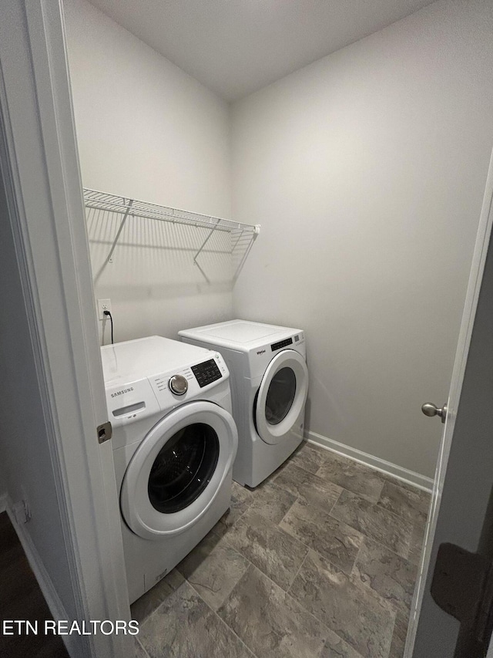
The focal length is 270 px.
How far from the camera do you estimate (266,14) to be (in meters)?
1.34

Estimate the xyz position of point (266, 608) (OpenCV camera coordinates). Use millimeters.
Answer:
(79, 1125, 1080)

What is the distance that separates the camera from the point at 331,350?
1.89 metres

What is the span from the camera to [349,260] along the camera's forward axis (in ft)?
5.65

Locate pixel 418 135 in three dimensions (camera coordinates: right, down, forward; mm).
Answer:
(903, -1014, 1403)

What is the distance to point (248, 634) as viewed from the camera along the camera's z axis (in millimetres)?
1003

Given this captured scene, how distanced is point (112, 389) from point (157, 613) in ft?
3.08

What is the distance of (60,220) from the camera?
56cm

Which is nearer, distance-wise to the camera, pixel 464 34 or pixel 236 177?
pixel 464 34

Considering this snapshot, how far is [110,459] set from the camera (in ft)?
2.45

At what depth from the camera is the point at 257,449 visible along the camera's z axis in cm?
160

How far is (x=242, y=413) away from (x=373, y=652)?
1.01 meters

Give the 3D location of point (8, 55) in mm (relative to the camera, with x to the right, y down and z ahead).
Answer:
(-424, -487, 477)

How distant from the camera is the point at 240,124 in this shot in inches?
80.7

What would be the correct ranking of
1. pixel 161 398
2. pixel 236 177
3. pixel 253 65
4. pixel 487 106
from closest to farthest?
pixel 161 398 → pixel 487 106 → pixel 253 65 → pixel 236 177

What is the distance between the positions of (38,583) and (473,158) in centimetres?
277

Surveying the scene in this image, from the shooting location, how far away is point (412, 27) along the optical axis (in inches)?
52.8

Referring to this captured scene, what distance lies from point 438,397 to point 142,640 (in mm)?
1770

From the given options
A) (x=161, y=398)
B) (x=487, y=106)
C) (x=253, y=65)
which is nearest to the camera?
(x=161, y=398)

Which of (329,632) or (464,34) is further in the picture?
(464,34)

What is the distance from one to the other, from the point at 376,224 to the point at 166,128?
1.45 metres

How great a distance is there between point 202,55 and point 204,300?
1511 millimetres

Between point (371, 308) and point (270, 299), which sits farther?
point (270, 299)
